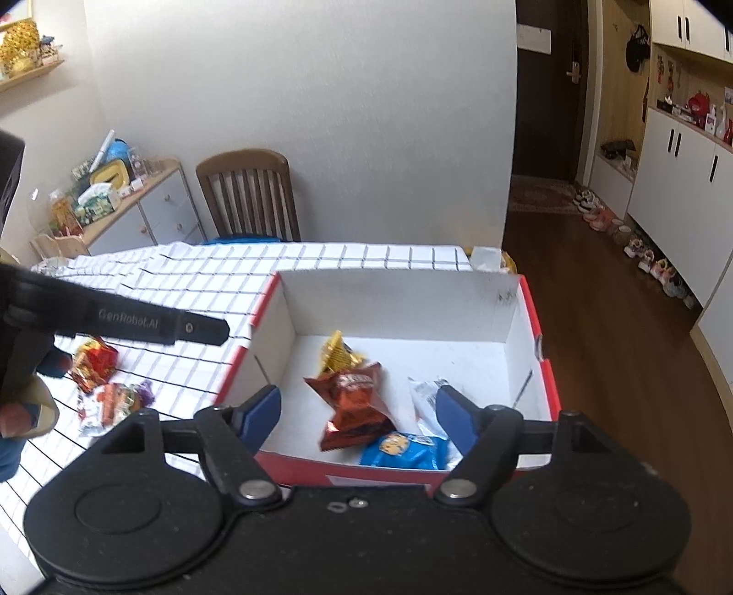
Q1. Report the depth value at the blue packet @ (406, 451). Use a full sentence.
A1. From the look of it, the blue packet @ (406, 451) is 10.9 inches from the camera.

Q2. Which is closer to the camera if you compare the drawer cabinet @ (138, 215) and the spot at (449, 53)? Use a full sentence.
A2. Of the drawer cabinet @ (138, 215) and the spot at (449, 53), nearest the camera position is the spot at (449, 53).

Q3. camera to the brown packet @ (353, 403) distance pls
Use a full sentence.
A3. Measured from the camera, the brown packet @ (353, 403) is 12.3 inches away.

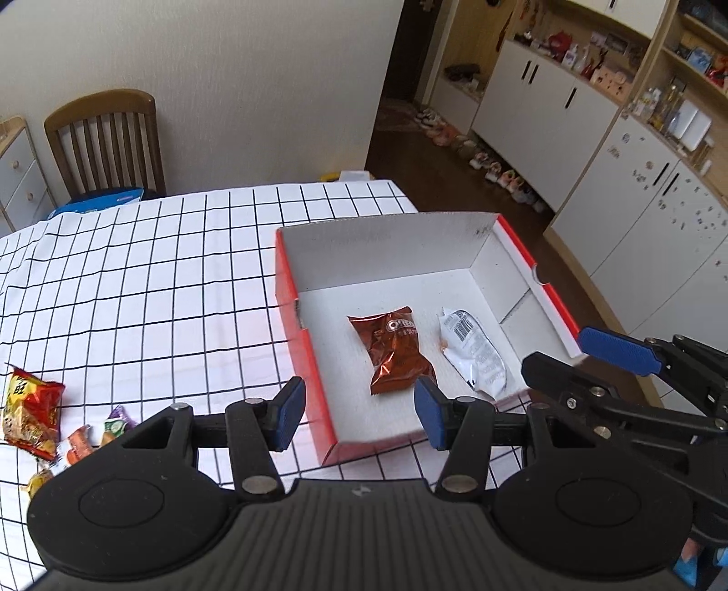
Q4. Report the depth value at the white packet @ (476, 350). Use a full sentence.
A4. From the look of it, the white packet @ (476, 350) is 14.8 inches from the camera.

Q5. Which is closer to the camera if you compare the spot at (112, 313) and the spot at (277, 137)? Use a full sentence.
A5. Of the spot at (112, 313) and the spot at (277, 137), nearest the camera position is the spot at (112, 313).

Q6. camera to the brown Oreo packet @ (393, 350) distance pls
Use a full sentence.
A6. Measured from the camera, the brown Oreo packet @ (393, 350) is 12.8 inches away.

